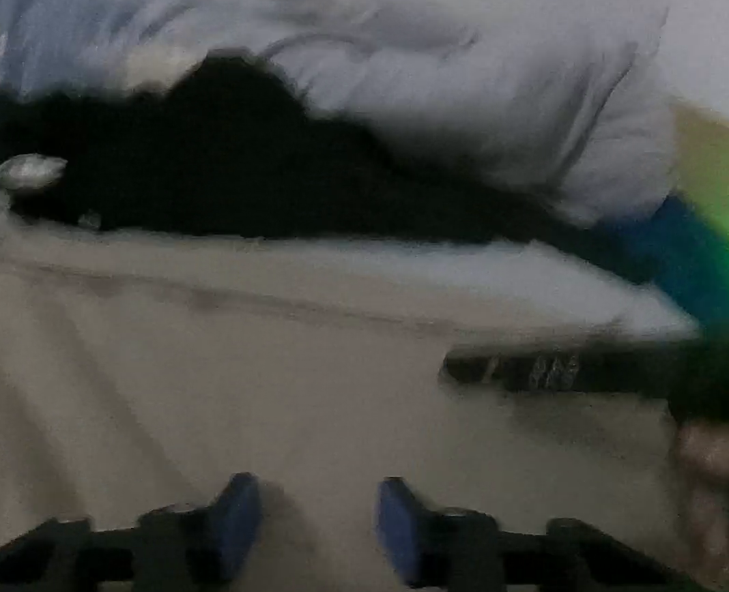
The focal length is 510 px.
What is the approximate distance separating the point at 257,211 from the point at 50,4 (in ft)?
1.42

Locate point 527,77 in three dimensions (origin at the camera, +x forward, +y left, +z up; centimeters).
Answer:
(73.5, -26.3, 35.4)

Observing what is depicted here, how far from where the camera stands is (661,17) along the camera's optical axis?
1.22m

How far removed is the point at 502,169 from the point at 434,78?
0.588 ft

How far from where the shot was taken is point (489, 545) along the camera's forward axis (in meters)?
0.09

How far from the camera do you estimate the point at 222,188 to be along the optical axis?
0.39 meters

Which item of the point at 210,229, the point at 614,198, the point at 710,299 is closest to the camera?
the point at 210,229

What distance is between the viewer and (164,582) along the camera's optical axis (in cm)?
6.6

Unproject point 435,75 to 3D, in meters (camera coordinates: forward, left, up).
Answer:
(0.691, -0.107, 0.323)

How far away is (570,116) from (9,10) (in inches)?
33.91

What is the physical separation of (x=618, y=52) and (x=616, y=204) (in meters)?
0.31

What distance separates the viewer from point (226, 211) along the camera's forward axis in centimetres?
36.6

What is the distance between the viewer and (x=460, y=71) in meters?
0.72

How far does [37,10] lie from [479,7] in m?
1.03

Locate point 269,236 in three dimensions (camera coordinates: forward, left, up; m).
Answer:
(0.366, 0.068, 0.044)

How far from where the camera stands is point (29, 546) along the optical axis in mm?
70

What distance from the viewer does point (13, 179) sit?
0.28 m

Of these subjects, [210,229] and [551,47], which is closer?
[210,229]

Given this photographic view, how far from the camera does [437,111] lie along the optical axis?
66.0 cm

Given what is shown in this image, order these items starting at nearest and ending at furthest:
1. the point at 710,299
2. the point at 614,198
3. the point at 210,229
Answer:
the point at 210,229, the point at 710,299, the point at 614,198

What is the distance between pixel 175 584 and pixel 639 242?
939 mm
